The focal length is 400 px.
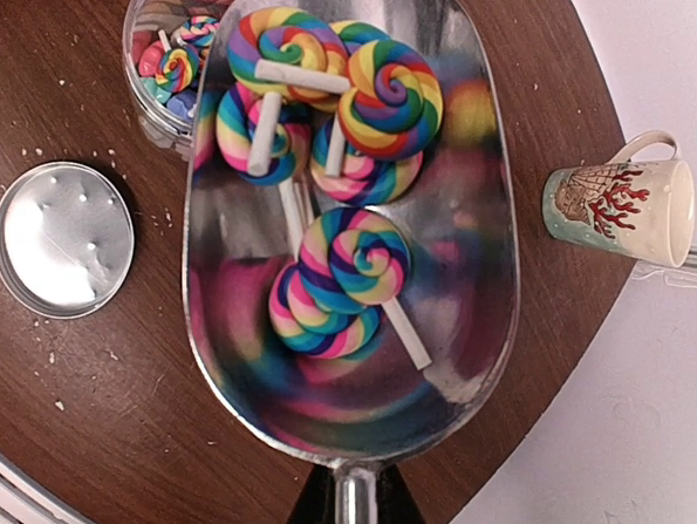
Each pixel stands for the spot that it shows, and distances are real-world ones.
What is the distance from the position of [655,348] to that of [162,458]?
0.601 m

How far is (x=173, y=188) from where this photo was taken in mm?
213

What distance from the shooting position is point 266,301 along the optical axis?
12.3cm

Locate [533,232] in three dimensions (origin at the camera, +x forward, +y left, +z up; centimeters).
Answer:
(36.0, -18.1, 2.8)

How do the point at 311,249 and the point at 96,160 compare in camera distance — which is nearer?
the point at 311,249

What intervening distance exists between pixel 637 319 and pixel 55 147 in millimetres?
704

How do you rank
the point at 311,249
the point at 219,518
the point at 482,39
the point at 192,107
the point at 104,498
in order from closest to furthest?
the point at 311,249 < the point at 192,107 < the point at 104,498 < the point at 219,518 < the point at 482,39

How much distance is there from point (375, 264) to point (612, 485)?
45.8 cm

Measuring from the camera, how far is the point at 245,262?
11.9 cm

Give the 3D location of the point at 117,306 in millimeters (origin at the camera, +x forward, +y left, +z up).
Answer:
(206, 136, -26)

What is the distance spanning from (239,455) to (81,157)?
0.726ft

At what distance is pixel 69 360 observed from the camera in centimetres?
19.5

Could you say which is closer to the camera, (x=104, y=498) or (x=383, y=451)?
(x=383, y=451)

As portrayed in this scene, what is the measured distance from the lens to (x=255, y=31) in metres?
0.100

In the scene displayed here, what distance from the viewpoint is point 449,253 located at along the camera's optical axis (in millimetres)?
124

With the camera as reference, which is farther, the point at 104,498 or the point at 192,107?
the point at 104,498

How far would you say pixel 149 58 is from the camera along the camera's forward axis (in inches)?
6.73

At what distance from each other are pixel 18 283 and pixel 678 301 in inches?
29.78

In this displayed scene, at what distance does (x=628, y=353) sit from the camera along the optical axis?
46.6 centimetres

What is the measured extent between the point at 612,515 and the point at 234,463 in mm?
410

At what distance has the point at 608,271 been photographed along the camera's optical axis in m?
0.451

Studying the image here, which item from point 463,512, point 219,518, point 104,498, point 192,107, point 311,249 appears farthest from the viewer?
point 463,512

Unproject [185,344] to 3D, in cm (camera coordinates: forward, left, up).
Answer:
(22.8, 10.1, -5.1)
